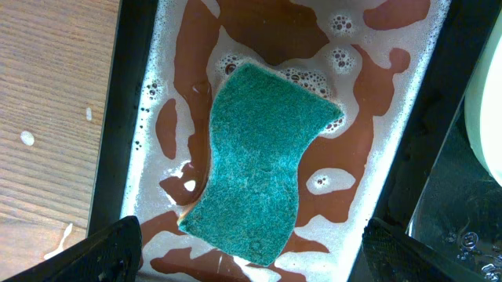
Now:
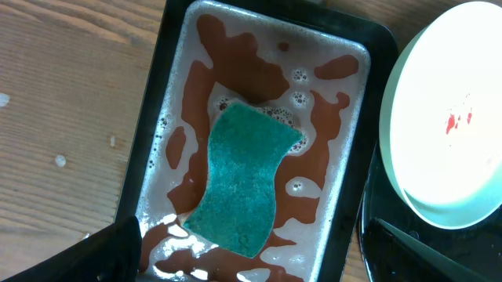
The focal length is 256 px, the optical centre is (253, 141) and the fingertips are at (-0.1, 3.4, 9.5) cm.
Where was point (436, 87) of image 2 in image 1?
out of view
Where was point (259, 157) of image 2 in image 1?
[279, 142]
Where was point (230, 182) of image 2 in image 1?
[239, 174]
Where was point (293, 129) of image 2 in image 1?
[328, 103]
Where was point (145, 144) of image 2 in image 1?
[127, 120]
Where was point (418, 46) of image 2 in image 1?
out of view
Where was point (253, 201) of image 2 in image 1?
[270, 198]
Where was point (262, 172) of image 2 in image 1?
[282, 161]
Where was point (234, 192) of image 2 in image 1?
[244, 188]
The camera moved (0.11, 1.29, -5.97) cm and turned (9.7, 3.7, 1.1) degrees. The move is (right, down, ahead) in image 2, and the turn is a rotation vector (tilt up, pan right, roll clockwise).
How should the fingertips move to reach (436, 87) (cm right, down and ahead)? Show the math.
Same point in image 1: out of view, so can't triangulate
Depth by eye ≈ 23.4 cm
Right of the camera ≈ 17.0 cm
Down from the camera ≈ -5.1 cm
Offset = (right, down, depth) − fingertips = (17.0, -5.1, 23.4) − (-0.1, 3.4, 9.5) = (17.1, -8.5, 13.9) cm
If I closed now, would that point be between the fingertips? no
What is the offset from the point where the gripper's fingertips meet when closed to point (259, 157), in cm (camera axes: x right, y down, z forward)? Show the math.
Same point in image 1: (279, 142)
Lens distortion: small
With the camera's turn undone = (279, 142) rotated by (-9.7, -3.7, -1.1) degrees = (263, 185)
Disparity in y = 185 − 157 = 28 px
Pixels from centre = 185 − 141 = 44 px
Depth = (focal length × move down − pixels from centre × move ahead) ÷ disparity = (256 × 1.29 − 44 × (-5.97)) ÷ 28 = (330.24 − (-262.68)) ÷ 28 = 592.92 ÷ 28 = 21.2 cm
Right of the camera = (x − centre x) × depth ÷ focal length = (259 − 253) × 21.2 ÷ 256 = 0.5 cm
Down from the camera = (y − centre y) × depth ÷ focal length = (157 − 141) × 21.2 ÷ 256 = 1.3 cm
Offset = (right, down, depth) − fingertips = (0.5, 1.3, 21.2) − (-0.1, 3.4, 9.5) = (0.6, -2.1, 11.7) cm
If I closed now, would that point be between the fingertips? no
